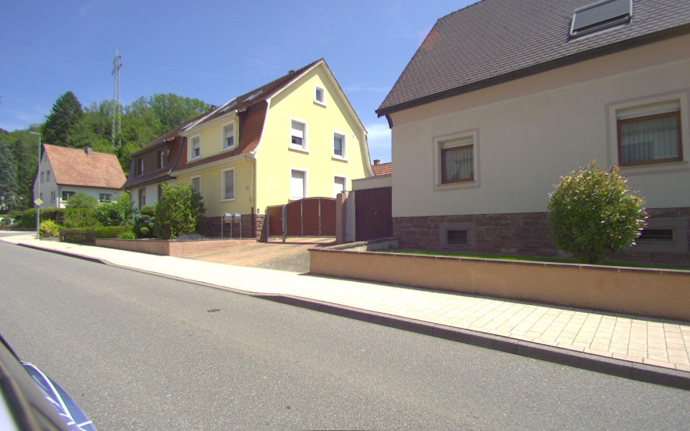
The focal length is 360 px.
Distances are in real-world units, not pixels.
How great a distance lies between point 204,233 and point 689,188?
18.4 m

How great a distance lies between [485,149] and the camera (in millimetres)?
9848

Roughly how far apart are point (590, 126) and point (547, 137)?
2.95 feet

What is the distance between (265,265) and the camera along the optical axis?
35.2 feet

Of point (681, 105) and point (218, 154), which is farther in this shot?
point (218, 154)

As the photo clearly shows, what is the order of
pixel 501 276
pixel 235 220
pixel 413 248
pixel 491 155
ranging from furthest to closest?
pixel 235 220 > pixel 413 248 > pixel 491 155 > pixel 501 276

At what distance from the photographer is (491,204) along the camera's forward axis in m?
9.74

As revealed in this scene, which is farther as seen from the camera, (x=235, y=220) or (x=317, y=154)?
(x=317, y=154)

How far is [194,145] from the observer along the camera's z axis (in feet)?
71.6

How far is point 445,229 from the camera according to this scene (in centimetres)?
1059

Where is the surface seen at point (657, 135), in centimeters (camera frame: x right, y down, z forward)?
(705, -169, 795)

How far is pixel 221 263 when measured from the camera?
38.9 feet

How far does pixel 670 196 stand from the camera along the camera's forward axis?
7368 mm

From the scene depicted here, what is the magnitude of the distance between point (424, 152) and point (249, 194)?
31.1ft

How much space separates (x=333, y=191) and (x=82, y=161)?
47023 mm

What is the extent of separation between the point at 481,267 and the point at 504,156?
14.9 ft

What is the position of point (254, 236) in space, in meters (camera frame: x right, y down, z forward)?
(-4.05, 1.01, 17.02)

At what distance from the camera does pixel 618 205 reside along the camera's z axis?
5984mm

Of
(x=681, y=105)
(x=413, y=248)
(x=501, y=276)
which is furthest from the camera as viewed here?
(x=413, y=248)

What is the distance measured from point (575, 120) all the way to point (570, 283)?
4.95 metres

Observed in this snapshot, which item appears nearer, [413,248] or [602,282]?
[602,282]

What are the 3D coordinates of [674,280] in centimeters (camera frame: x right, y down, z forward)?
(434, 84, 465)

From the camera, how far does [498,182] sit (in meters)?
9.62
